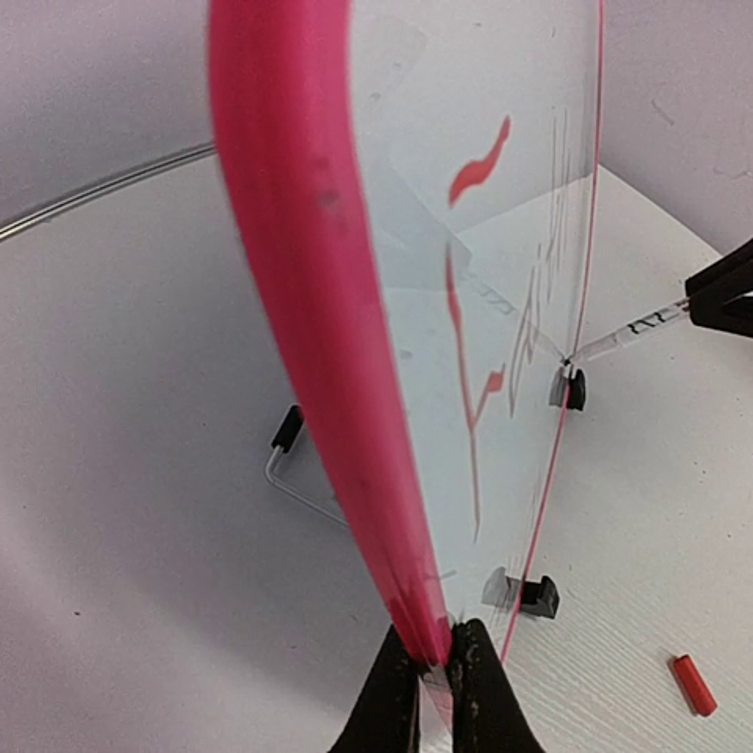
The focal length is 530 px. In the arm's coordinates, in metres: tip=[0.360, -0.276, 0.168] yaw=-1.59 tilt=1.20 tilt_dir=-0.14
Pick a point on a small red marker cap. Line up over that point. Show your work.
Small red marker cap: at (703, 705)
Spot straight below the gripper: (336, 708)
Offset right in the image ≈ 0.215 m
Offset up in the image ≈ -0.006 m
Image right, in the arm's axes = (cos(yaw), sin(yaw)) = (cos(-1.59), sin(-1.59)) = (-0.019, -1.000)
Image up, in the arm's axes = (-sin(yaw), cos(yaw)) = (1.000, -0.019)
Move = offset right * image right + offset up * image up = 0.215 * (-0.019, -1.000) + (-0.006) * (1.000, -0.019) = (-0.010, -0.215) m
Target = tip + move = (0.360, -0.276) + (-0.010, -0.215) = (0.350, -0.491) m
Length of the move = sqrt((-0.010)^2 + (-0.215)^2) = 0.215 m
Lined up before moving (within 0.02 m)? 0.215 >= 0.02, so no
